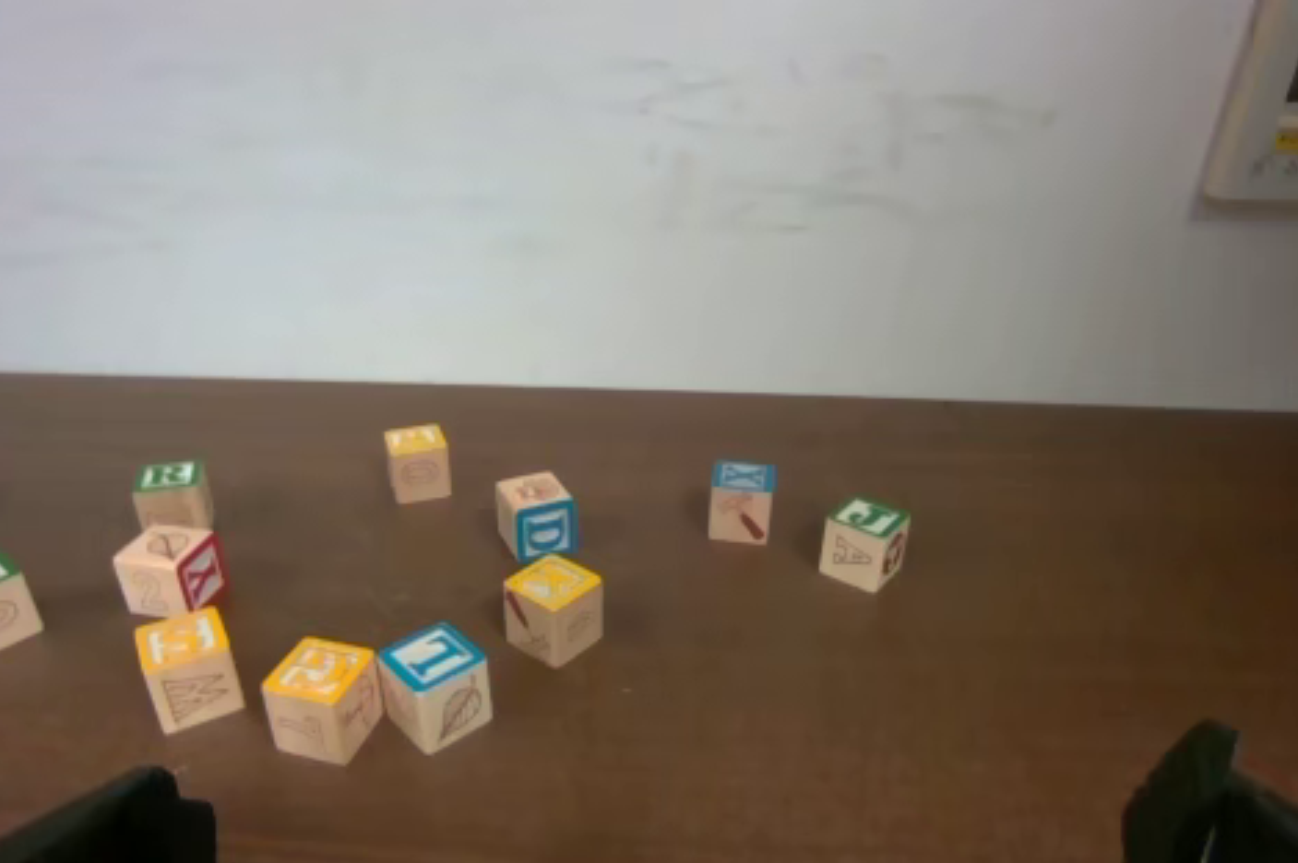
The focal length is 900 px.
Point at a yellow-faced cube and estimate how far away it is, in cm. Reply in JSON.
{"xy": [552, 590], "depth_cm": 37.3}
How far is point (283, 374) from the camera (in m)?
0.644
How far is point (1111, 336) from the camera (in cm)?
61.2
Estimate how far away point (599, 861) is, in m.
0.293
